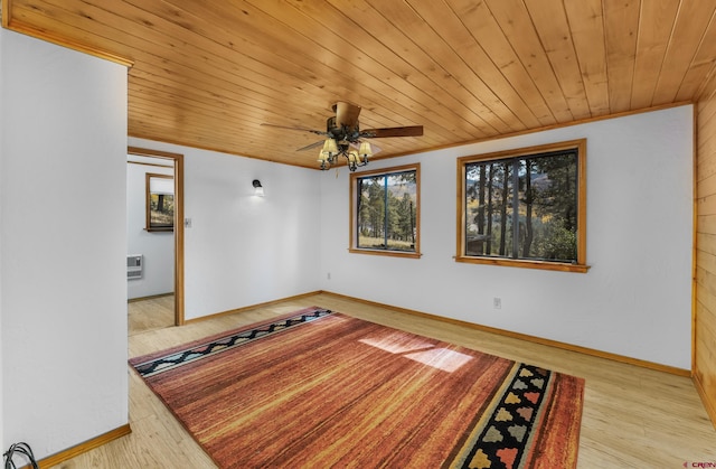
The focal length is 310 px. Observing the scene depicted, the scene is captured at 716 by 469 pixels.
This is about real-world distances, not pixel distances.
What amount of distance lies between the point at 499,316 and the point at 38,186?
411cm

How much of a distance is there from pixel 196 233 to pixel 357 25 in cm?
349

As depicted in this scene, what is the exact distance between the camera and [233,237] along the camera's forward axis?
4.54m

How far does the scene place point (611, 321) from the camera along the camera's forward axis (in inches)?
119

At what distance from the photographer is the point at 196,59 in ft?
6.35

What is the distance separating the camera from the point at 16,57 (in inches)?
60.7

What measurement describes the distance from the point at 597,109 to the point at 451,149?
1.55 m

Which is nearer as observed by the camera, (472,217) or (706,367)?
(706,367)

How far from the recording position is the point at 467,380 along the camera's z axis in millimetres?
2623

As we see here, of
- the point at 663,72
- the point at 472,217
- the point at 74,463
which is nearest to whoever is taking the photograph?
the point at 74,463

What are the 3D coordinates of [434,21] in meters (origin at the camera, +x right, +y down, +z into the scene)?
(0.38, -1.06, 1.57)

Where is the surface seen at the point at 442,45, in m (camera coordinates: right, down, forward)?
(0.48, -1.06, 1.77)

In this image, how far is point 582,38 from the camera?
1714 millimetres

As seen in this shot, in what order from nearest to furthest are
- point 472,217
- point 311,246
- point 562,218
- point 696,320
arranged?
point 696,320, point 562,218, point 472,217, point 311,246

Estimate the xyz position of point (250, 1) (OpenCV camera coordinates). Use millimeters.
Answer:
(-489, -1054, 1422)

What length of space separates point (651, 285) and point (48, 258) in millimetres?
4451

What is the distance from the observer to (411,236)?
4.63 meters

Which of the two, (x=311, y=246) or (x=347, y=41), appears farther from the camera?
(x=311, y=246)

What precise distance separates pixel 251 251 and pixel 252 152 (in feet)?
4.76

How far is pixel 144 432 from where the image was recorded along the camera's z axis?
1967 millimetres

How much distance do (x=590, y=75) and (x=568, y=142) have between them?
1198 mm

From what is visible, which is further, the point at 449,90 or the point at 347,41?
the point at 449,90

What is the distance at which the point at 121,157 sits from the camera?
1.89 metres
